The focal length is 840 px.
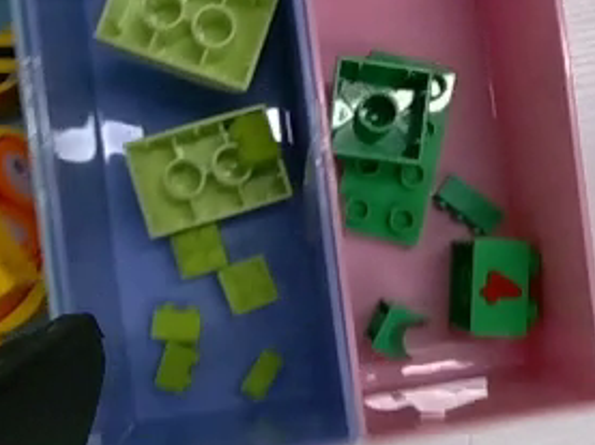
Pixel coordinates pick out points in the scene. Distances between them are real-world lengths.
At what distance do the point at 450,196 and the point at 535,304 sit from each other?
0.158 ft

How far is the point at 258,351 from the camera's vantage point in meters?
0.297

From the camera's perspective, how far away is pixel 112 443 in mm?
245

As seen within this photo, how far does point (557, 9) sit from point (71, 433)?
0.176m

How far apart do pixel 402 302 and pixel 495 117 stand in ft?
0.247

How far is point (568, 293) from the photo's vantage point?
0.834ft

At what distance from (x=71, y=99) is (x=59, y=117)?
2.0cm

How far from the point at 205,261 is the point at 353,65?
8.1cm

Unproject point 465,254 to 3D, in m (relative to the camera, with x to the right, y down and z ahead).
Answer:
(0.058, 0.011, 0.284)

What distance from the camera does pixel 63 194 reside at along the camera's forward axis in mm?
236

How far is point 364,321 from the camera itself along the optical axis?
300 millimetres

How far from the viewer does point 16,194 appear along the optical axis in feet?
0.865

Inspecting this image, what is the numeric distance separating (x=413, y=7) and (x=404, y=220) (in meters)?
0.078

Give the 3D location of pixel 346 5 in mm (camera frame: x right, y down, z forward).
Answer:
(18, -78, 303)

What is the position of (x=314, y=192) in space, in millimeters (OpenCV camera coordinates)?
(5, -9, 244)

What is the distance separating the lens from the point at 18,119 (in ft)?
0.949

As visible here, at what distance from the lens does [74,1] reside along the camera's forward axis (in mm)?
284

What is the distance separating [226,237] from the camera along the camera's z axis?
0.297m
